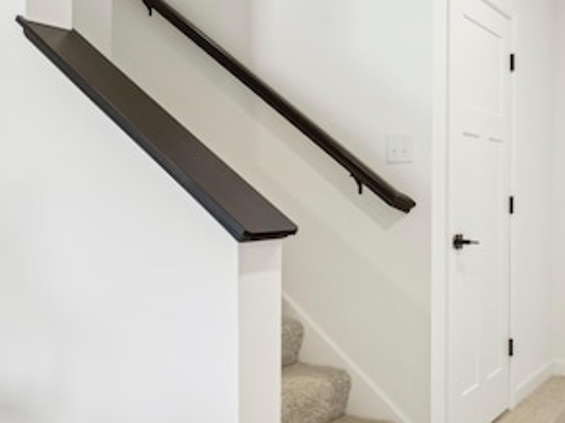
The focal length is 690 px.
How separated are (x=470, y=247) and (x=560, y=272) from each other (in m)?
1.31

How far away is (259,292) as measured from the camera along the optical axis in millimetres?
1690

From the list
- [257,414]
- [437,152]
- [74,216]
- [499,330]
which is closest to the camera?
[257,414]

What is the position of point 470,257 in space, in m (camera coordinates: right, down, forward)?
(0.80, 0.19, 2.90)

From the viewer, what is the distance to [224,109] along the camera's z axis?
3142 millimetres

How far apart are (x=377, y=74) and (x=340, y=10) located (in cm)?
32

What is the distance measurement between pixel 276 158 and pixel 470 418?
137 centimetres

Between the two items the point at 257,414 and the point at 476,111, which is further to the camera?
the point at 476,111

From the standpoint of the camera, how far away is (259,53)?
3.02m

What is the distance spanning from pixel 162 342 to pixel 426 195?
3.90 feet

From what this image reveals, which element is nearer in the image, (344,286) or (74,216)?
(74,216)

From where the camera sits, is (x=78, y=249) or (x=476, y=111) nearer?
(x=78, y=249)

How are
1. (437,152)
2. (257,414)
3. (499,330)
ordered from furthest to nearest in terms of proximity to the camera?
(499,330) → (437,152) → (257,414)

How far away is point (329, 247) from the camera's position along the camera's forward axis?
111 inches

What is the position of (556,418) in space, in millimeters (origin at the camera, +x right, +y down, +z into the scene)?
(1287, 968, 3191)

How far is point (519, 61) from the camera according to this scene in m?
3.38

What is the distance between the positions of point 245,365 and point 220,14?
1985 mm

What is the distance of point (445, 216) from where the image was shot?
2.64 meters

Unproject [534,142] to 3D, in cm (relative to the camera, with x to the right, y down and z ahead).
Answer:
(137, -37, 364)

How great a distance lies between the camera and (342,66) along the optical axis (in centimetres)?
275

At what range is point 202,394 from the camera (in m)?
1.71

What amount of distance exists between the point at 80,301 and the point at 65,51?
0.71m

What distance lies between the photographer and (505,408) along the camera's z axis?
328cm
